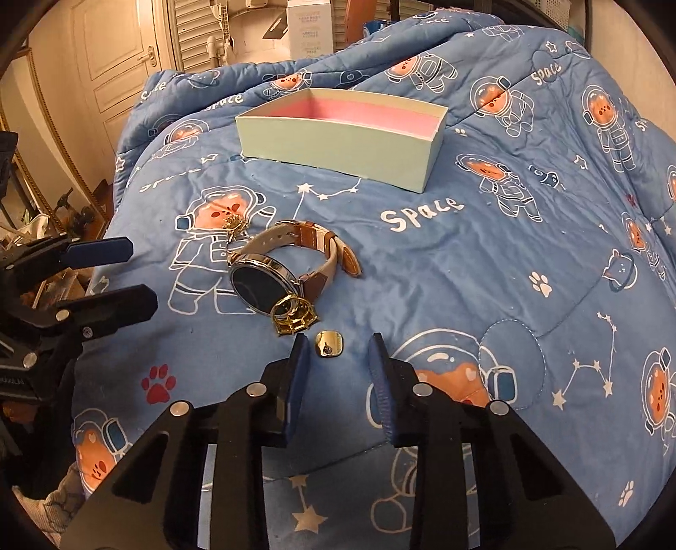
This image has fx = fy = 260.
Operator: Thinking about the watch @ column 261, row 281, would the box @ column 385, row 138 need to go farther away from the camera or closer to the camera to end up in the same spot?
Robot: Closer
Operator: Where is the watch @ column 261, row 281 relative to the box @ column 385, row 138 in the image, left or right?
Robot: Left
Operator: To be placed on the watch @ column 261, row 281, does the box @ column 385, row 138 have to go down or up in the frame?
Robot: Down
